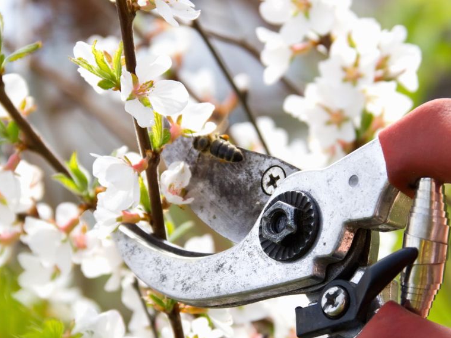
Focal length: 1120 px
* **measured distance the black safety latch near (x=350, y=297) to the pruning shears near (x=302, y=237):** 3 cm.
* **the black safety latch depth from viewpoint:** 35 cm.
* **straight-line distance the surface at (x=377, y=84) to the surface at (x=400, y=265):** 12 cm.
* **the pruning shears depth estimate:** 36 cm.
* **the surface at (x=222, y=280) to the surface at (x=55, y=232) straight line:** 7 cm.
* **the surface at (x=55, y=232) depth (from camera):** 40 cm.
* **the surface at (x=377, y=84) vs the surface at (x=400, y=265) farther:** The surface at (x=377, y=84).
